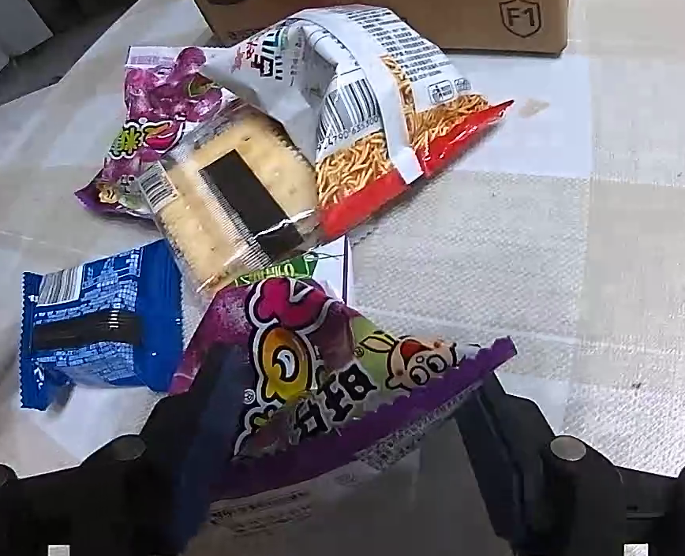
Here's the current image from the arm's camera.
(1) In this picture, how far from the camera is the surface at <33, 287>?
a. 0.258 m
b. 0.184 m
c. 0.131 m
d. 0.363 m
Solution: b.
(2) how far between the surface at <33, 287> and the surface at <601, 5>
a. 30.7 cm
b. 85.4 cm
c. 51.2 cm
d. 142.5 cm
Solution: a.
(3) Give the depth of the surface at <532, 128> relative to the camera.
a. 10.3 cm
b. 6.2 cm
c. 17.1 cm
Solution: c.
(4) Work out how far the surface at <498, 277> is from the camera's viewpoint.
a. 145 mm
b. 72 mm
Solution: a.
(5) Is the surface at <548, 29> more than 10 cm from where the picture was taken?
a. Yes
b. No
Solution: a.
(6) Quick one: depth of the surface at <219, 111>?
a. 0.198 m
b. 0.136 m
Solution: a.
